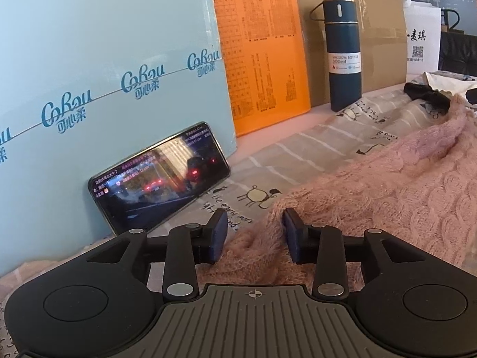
Prompt: Could you estimate how far the blue box is from the camera?
Response: Approx. 18.9 cm.

Prompt: Could you estimate how far the phone is from the camera?
Response: Approx. 25.6 cm.

Prompt: Could you estimate how far the printed sheet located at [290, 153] is from the camera?
Response: Approx. 34.4 cm.

Prompt: Can you estimate how wide the phone actually is?
Response: Approx. 7.4 cm.

